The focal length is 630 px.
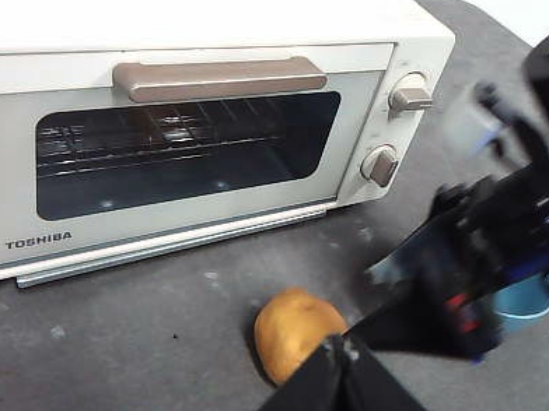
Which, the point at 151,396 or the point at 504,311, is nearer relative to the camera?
the point at 151,396

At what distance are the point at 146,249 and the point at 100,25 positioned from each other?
0.19 m

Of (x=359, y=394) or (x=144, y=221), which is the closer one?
(x=359, y=394)

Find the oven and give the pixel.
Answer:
[185,113]

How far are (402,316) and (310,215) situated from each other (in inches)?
6.68

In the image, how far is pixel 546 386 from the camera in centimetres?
52.2

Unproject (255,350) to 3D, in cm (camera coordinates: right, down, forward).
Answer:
(-1.4, 11.1, 48.8)

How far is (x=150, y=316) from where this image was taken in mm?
492

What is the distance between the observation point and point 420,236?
43.9cm

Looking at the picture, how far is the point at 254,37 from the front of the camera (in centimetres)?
41.6

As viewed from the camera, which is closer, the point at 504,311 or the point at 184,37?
the point at 184,37

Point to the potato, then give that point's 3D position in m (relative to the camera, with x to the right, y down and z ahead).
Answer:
[297, 333], at (0.016, 0.089, 0.439)

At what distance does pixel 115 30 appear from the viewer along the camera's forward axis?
379 mm

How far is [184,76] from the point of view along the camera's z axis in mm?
386

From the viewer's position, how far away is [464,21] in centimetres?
113.9

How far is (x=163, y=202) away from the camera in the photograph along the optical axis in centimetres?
48.8

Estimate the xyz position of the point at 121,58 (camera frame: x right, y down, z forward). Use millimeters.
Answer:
(-86, -84, 378)

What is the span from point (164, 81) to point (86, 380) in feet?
0.69

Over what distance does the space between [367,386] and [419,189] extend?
61.7 cm
